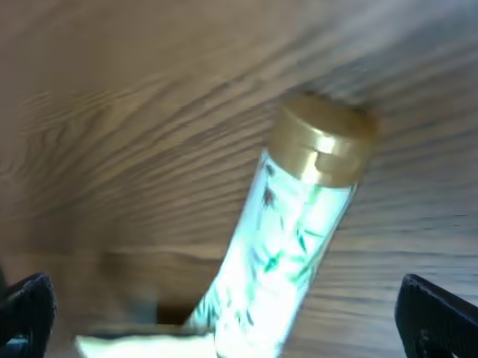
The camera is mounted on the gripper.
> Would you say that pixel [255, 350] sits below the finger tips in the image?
Yes.
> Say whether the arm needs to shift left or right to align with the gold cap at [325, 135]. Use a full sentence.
To bring the tool in line with the gold cap at [325, 135], nudge it right.
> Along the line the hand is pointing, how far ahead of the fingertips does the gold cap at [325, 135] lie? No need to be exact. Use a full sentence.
The forward offset of the gold cap at [325, 135] from the gripper's fingertips along the gripper's axis is 7 centimetres.
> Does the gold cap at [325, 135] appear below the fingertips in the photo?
No.
